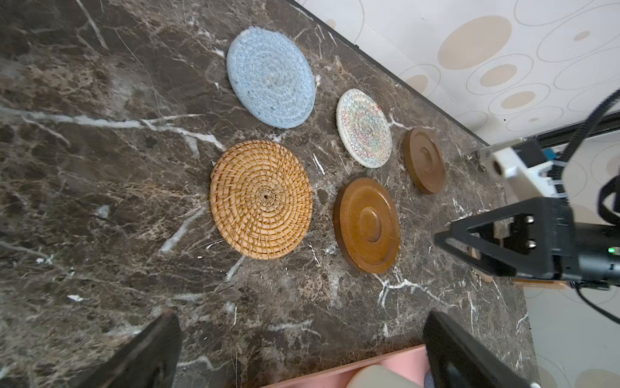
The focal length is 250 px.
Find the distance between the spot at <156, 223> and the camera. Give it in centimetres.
18.1 cm
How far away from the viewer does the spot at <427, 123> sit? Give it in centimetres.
47.2 cm
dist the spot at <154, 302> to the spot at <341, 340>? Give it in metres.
0.182 m
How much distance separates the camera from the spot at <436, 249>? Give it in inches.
16.1 in
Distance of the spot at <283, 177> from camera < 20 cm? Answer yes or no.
no
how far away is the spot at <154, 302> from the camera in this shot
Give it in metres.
0.172 m
